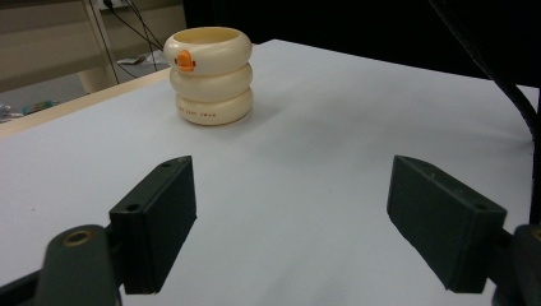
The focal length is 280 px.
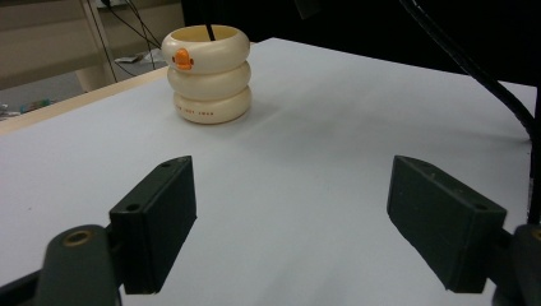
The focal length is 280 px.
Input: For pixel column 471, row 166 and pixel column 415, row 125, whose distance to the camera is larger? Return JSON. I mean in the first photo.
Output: {"estimate": "pixel column 415, row 125"}
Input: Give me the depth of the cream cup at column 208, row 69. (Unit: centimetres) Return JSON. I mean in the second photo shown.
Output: {"estimate_cm": 29.9}
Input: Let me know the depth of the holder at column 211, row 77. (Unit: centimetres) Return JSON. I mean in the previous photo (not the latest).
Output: {"estimate_cm": 30.8}
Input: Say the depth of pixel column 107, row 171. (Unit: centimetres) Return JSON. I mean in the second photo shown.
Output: {"estimate_cm": 27.9}
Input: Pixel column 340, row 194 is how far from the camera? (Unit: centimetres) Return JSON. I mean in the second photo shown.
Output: {"estimate_cm": 25.4}
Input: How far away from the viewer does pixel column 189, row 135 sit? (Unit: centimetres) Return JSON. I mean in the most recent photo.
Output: {"estimate_cm": 33.0}
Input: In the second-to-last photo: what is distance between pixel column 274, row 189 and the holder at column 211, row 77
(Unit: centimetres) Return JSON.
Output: {"estimate_cm": 14.6}
